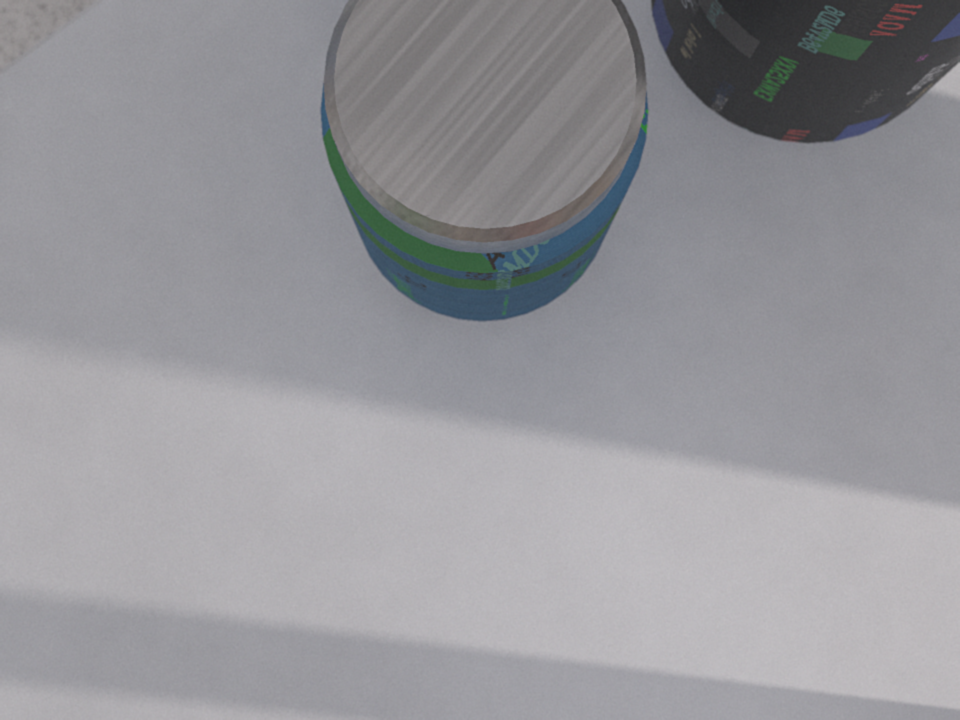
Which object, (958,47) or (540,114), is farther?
(958,47)

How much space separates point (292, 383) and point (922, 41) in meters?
0.159

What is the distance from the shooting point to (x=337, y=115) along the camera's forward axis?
0.822 feet

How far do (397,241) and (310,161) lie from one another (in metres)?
0.089

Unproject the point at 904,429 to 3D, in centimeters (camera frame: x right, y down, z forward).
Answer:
(9.9, 1.6, 34.3)

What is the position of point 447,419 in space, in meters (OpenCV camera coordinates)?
(-0.008, 0.014, 0.343)

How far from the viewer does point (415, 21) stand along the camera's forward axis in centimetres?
25.2

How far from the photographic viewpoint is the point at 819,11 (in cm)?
26.4

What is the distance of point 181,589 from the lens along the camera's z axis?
339mm

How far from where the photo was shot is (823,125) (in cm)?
32.8

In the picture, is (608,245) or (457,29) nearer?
(457,29)

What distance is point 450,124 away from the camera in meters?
0.250

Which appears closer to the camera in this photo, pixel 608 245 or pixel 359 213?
pixel 359 213

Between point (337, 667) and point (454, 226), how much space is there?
0.431 feet

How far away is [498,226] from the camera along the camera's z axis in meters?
0.249

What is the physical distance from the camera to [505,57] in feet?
0.825

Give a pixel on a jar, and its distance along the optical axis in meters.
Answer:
(484, 143), 0.250 meters
